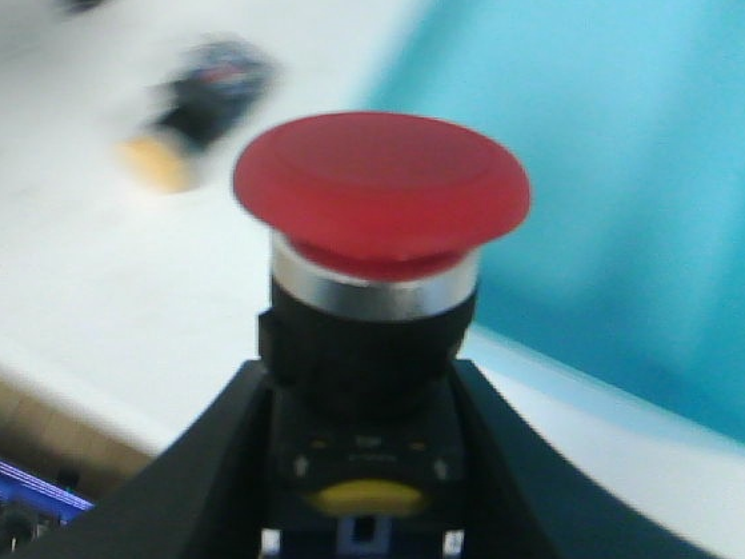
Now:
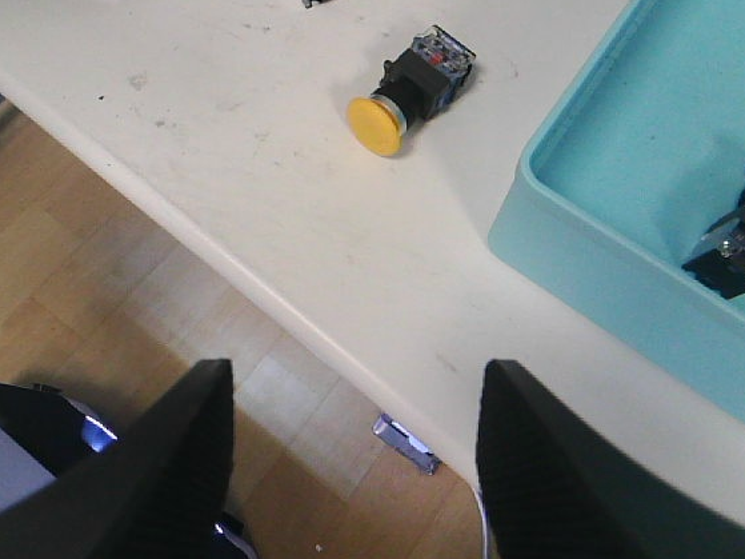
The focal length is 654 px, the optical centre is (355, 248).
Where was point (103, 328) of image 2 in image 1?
out of view
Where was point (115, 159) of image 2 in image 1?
out of view
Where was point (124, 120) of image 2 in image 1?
out of view
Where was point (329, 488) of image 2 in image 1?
hidden
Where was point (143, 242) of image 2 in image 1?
out of view
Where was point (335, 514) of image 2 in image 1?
hidden
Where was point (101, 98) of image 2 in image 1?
out of view
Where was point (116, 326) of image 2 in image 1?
out of view
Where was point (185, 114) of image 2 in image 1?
out of view
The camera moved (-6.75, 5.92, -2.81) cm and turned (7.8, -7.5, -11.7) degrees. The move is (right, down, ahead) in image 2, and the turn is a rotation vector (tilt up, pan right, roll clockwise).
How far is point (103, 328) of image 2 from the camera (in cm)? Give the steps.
Match in image 1: out of view, so can't triangulate
Estimated depth ~ 109.1 cm
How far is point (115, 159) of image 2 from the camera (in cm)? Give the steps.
Match in image 1: out of view, so can't triangulate
Estimated depth ~ 38.3 cm
